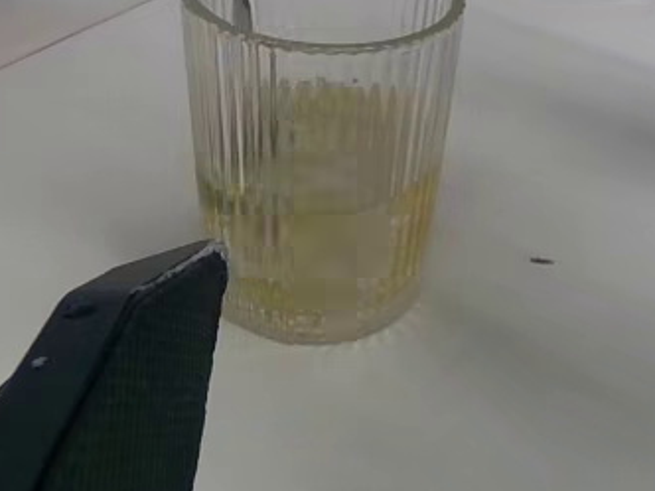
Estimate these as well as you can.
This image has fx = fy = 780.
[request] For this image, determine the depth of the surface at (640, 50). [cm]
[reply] 36.4cm
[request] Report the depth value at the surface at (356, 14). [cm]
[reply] 21.5cm
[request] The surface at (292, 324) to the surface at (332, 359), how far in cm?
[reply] 1.6cm
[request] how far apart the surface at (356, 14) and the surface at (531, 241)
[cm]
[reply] 9.8cm
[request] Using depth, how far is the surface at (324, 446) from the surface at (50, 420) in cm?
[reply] 14.5cm
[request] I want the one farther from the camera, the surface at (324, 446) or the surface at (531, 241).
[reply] the surface at (531, 241)
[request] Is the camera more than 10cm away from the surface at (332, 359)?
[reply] yes
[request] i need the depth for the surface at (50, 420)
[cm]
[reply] 6.6cm
